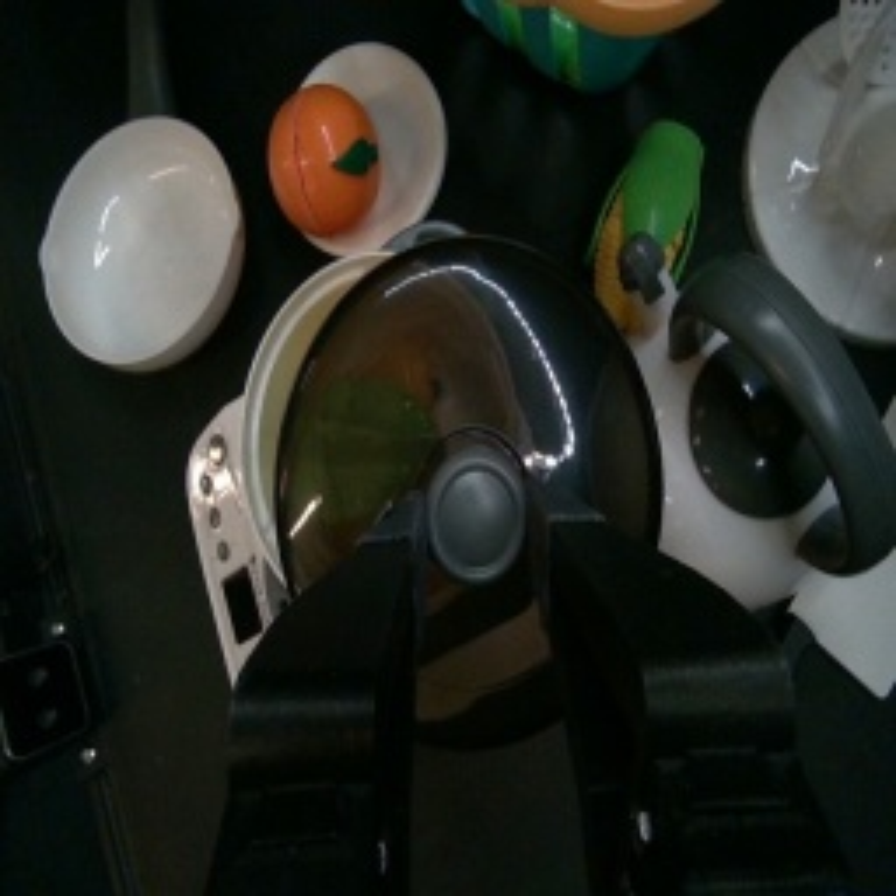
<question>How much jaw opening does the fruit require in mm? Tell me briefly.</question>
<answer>53 mm or so.</answer>
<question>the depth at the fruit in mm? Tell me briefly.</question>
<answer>The camera is 255 mm from the fruit.</answer>
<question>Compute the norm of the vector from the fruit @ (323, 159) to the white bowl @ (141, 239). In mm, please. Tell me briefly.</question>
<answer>It's about 142 mm.</answer>
